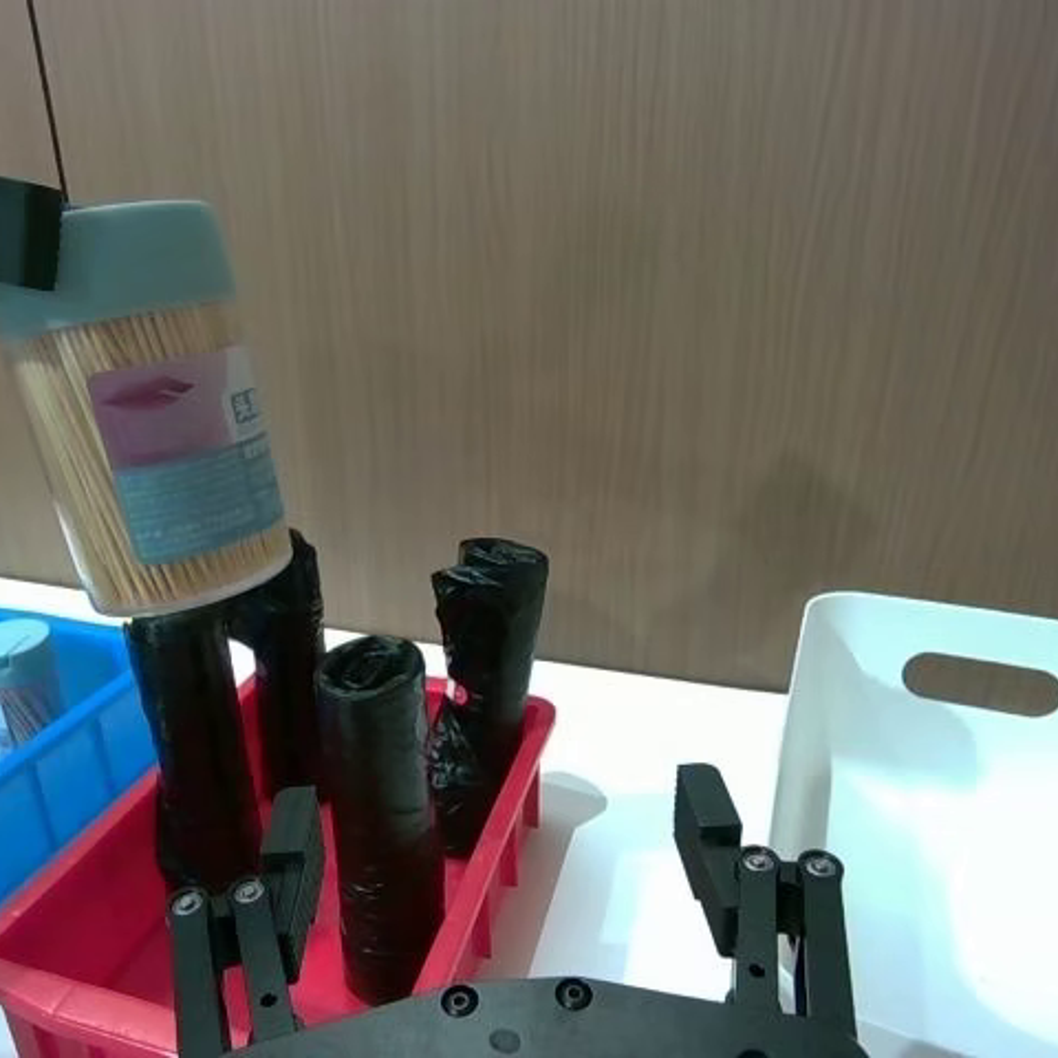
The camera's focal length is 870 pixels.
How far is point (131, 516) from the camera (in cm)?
17.1
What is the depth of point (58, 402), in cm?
16.5
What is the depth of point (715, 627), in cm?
60.4
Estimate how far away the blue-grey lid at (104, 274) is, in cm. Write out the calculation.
True span ~ 1.9 cm
Opposite edges: (91, 208), (114, 318)
Apparent span = sqrt((114 - 91)**2 + (318 - 208)**2) = 112 px
Depth = focal length * true span / apparent span = 870 * 1.9 / 112 = 14.8 cm
